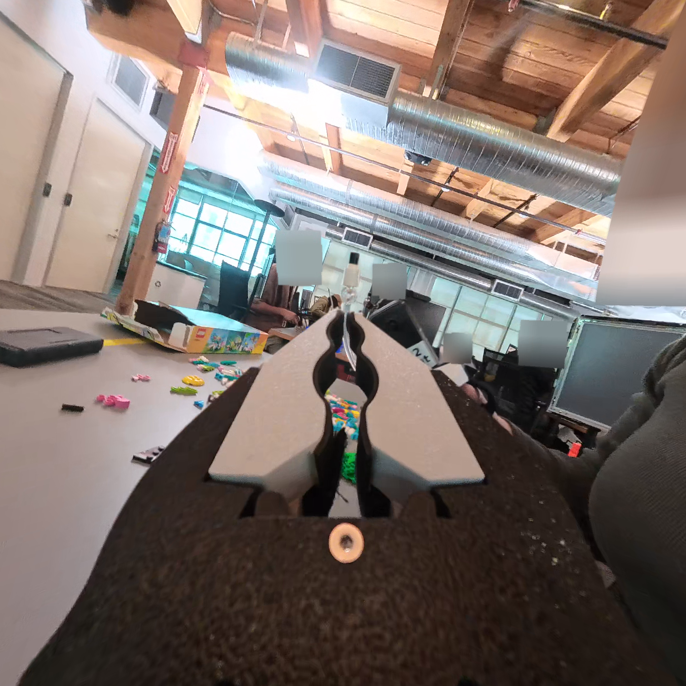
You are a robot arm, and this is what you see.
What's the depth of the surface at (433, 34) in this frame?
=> 8.2 feet
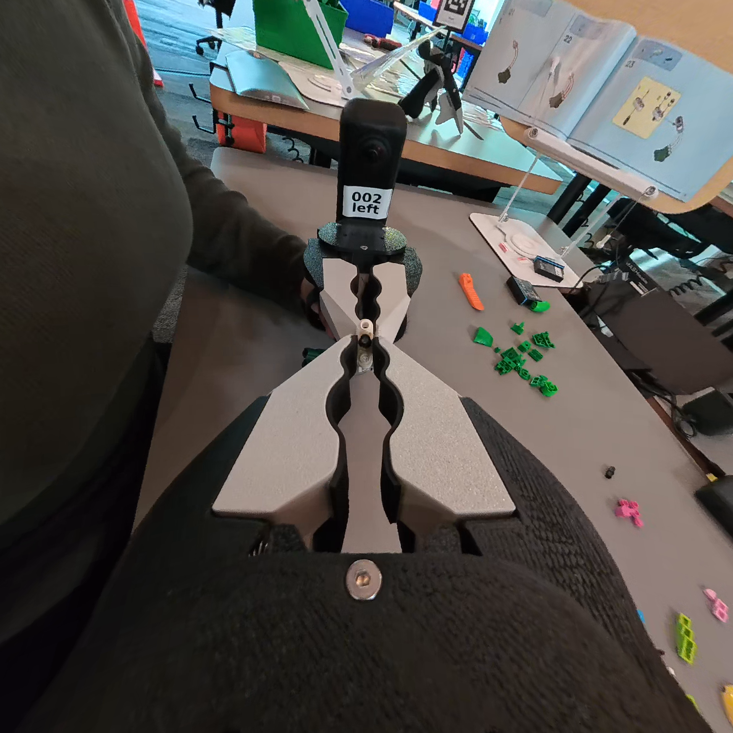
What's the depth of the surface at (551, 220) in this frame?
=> 2.5 feet
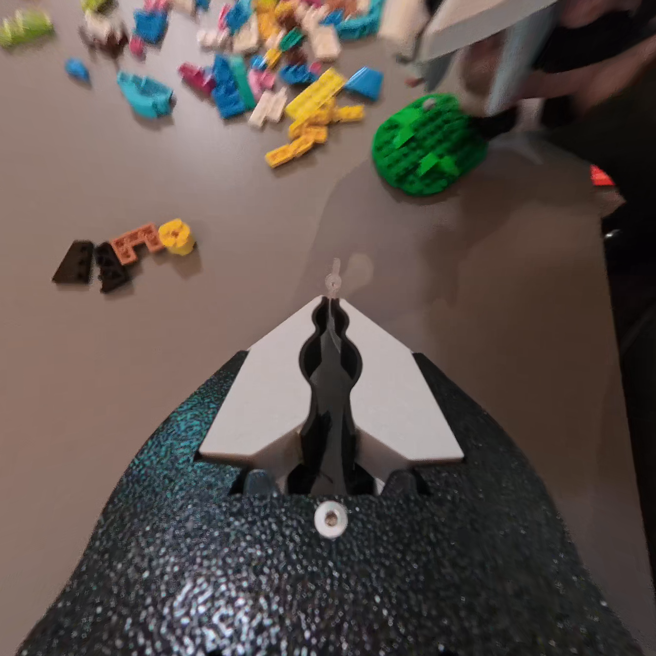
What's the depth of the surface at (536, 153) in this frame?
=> 0.7 feet
